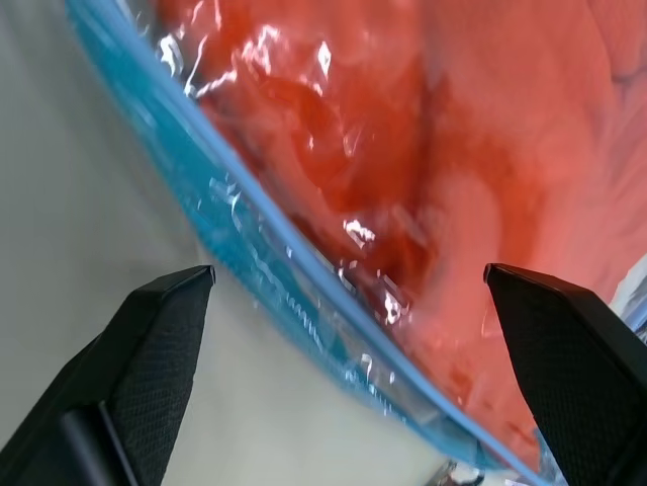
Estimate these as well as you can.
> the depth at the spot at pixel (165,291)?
~7.5 centimeters
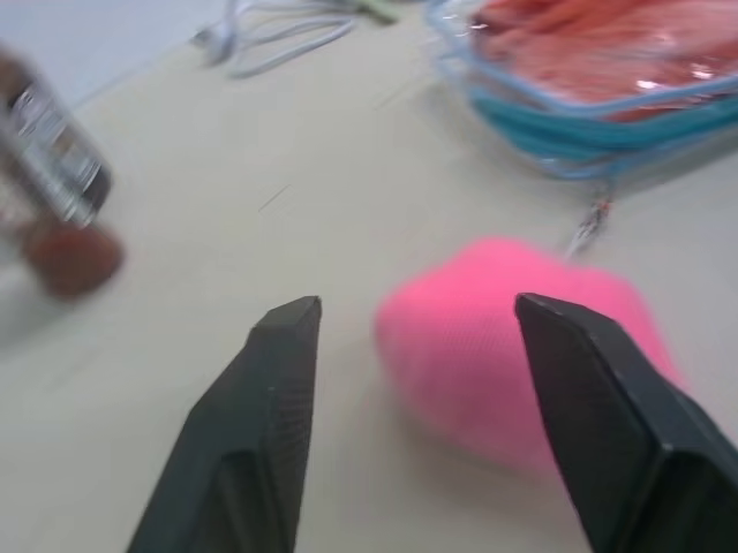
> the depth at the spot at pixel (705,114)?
~20.9 centimeters
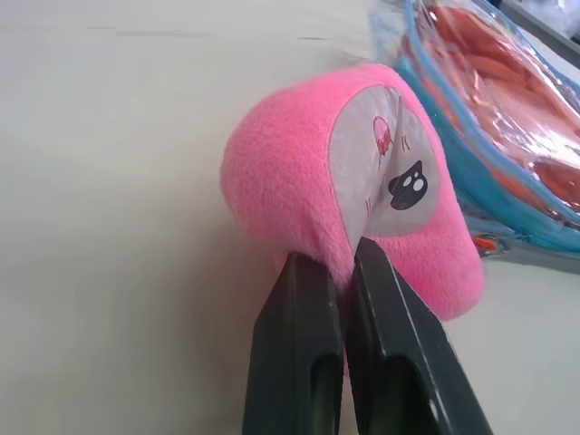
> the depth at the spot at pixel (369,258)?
~7.2 centimeters
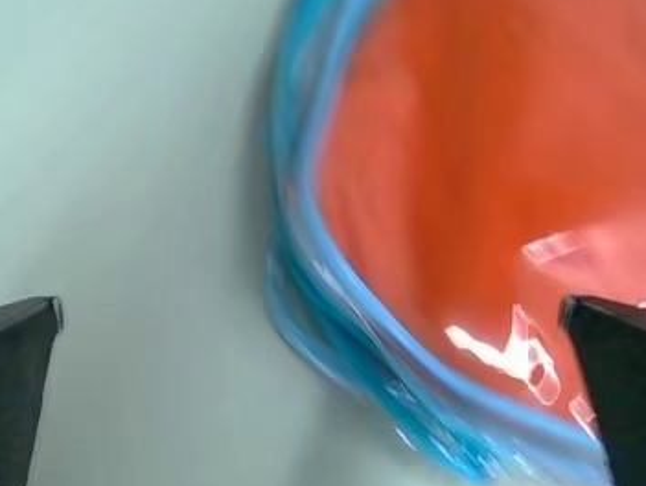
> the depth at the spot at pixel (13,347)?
~7.7 centimeters
